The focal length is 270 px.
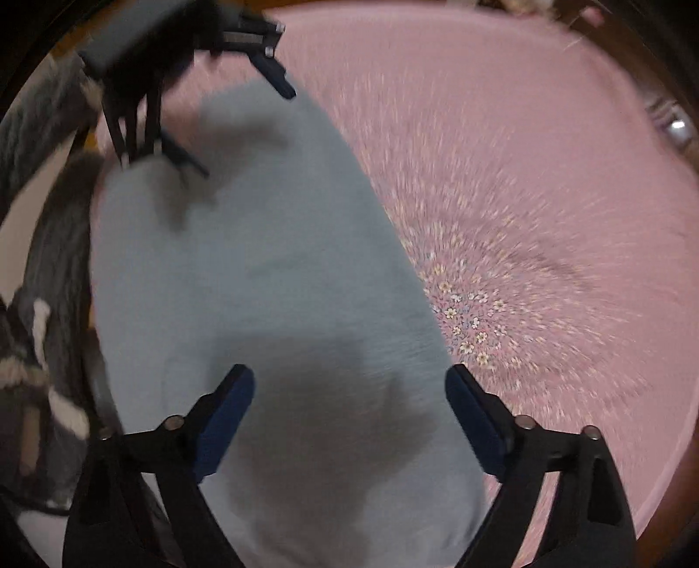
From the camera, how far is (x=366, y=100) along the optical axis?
28.8 cm

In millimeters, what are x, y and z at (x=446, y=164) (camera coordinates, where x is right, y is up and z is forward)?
(108, 141, 261)

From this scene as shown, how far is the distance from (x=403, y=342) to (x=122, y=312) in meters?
0.29

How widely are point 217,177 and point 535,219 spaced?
355mm

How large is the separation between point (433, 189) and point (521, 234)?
10.8 cm

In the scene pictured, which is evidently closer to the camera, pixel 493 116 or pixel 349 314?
pixel 349 314

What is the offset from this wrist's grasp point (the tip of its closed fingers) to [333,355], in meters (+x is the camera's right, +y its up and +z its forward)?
(-0.013, -0.010, 0.061)

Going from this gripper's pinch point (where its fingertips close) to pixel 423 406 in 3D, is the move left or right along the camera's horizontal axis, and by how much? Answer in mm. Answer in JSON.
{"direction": "right", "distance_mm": 54}

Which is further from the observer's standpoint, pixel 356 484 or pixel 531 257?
pixel 531 257

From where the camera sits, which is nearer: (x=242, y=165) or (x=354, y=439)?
(x=354, y=439)

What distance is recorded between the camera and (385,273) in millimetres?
208

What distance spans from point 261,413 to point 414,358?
0.12 meters

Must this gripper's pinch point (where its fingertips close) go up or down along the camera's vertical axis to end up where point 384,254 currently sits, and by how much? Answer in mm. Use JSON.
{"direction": "up", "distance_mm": 66}

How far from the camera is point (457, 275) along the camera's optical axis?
0.23 m

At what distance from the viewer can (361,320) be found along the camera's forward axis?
0.20 metres

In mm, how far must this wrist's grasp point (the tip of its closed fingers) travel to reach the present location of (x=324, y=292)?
84

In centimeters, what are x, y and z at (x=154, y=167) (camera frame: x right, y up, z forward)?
(-26.1, 16.4, 25.5)

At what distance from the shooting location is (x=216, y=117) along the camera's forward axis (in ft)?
0.91

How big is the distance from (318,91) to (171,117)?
0.809ft

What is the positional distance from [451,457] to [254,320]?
19.2 centimetres

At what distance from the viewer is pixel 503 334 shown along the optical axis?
0.21m

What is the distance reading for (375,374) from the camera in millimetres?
188

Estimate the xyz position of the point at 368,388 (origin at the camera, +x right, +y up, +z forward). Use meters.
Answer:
(0.014, -0.071, 0.186)

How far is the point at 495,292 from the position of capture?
0.23 meters

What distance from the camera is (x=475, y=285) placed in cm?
22.9
